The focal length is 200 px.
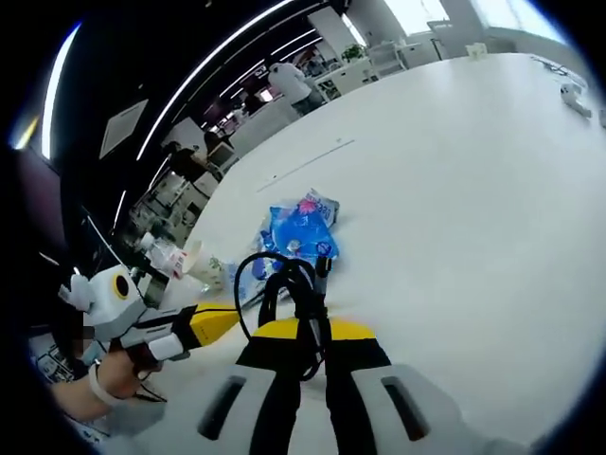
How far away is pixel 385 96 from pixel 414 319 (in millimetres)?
661

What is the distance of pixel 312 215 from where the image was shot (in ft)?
0.935

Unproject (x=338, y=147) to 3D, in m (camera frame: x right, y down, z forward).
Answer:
(0.060, -0.195, 0.436)

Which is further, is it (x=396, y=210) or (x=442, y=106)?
(x=442, y=106)

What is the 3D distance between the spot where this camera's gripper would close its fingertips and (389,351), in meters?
0.074

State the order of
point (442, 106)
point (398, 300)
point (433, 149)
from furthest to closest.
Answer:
point (442, 106)
point (433, 149)
point (398, 300)

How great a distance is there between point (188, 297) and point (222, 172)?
9.427 ft

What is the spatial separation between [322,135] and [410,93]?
0.313 meters

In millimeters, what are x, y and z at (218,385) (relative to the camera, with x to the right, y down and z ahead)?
(-29, 48, 43)

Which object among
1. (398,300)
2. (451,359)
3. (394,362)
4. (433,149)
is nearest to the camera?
(451,359)

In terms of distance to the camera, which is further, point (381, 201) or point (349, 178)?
point (349, 178)

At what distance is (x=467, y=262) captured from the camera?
0.472ft

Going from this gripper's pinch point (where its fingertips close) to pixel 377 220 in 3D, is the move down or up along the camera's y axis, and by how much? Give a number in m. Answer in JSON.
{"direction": "up", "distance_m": 0.068}

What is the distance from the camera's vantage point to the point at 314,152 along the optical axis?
494 mm

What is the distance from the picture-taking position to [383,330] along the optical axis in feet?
0.512

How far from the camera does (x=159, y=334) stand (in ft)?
0.394

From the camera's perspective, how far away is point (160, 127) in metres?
3.234

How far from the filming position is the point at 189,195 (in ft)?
12.208

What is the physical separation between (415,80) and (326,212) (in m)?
0.678

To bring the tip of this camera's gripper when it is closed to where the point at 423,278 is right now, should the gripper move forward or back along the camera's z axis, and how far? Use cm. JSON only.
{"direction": "forward", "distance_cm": 3.6}

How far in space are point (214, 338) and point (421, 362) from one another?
0.178 m

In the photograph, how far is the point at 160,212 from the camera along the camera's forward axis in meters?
3.993

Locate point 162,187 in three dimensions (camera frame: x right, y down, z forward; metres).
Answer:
(-3.753, -1.087, 3.873)

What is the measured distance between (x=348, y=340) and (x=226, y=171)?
10.536 feet

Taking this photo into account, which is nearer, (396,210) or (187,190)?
(396,210)

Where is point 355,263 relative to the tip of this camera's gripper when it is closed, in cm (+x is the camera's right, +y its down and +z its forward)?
(3.7, -1.8, 9.2)

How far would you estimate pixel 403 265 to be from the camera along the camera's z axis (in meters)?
0.184
